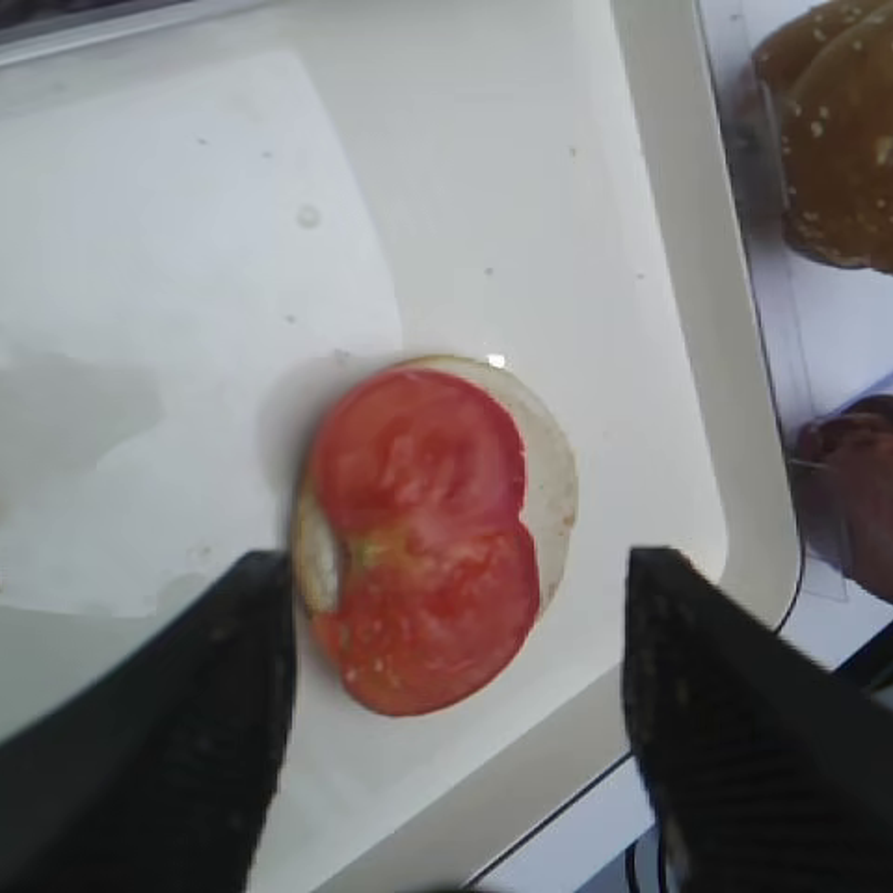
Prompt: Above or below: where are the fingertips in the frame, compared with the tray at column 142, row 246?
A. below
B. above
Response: A

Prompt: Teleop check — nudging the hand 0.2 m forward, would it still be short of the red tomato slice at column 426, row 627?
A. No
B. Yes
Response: A

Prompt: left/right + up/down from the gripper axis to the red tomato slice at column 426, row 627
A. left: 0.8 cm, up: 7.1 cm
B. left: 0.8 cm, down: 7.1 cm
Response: B

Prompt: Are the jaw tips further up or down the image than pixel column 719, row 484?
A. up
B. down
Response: B

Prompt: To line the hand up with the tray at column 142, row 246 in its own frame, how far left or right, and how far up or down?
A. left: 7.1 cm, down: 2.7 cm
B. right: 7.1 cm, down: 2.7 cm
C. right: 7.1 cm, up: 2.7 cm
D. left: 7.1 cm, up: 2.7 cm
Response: D

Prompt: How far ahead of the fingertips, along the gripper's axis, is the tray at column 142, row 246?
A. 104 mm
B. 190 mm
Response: A

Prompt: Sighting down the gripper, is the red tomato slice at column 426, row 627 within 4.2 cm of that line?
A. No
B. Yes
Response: A

